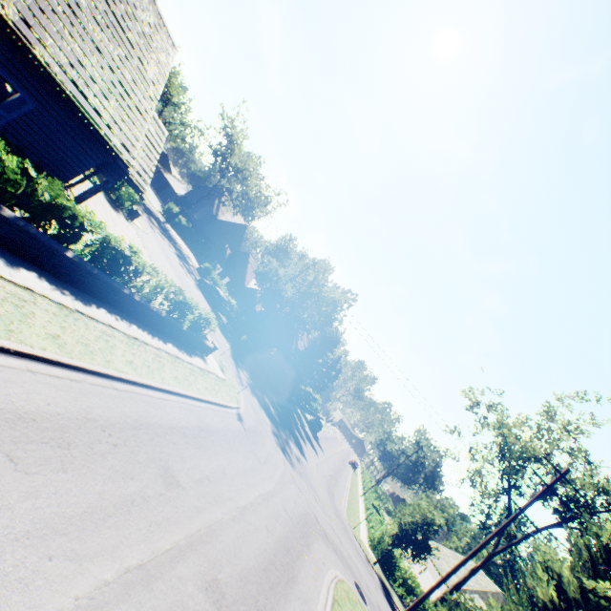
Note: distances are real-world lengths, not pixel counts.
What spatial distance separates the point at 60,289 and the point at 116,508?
611cm

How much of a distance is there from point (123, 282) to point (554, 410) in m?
30.8

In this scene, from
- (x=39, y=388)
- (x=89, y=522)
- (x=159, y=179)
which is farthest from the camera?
(x=159, y=179)

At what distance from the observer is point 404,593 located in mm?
23953

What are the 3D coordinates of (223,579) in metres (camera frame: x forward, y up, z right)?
(7.23, -6.50, -1.93)

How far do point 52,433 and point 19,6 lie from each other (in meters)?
9.69

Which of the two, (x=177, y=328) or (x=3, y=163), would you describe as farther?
(x=177, y=328)

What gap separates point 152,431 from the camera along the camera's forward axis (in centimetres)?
846

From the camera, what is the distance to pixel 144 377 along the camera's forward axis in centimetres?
973

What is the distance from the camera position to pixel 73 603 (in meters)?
4.21

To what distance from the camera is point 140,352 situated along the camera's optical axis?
10578mm

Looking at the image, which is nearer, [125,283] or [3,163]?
[3,163]

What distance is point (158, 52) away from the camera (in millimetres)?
12070

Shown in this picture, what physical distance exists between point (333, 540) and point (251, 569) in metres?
11.5

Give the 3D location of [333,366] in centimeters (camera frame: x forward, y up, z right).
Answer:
(4341, -861, 400)

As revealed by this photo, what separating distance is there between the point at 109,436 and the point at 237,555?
191 inches

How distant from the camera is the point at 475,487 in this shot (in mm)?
28781

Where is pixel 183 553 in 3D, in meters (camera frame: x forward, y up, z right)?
(6.62, -5.37, -2.64)

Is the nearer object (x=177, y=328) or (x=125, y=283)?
(x=125, y=283)

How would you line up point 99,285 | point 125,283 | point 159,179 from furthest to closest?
1. point 159,179
2. point 125,283
3. point 99,285

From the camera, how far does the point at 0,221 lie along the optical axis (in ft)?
23.7

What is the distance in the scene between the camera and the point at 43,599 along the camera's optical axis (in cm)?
394

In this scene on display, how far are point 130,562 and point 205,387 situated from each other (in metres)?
9.15
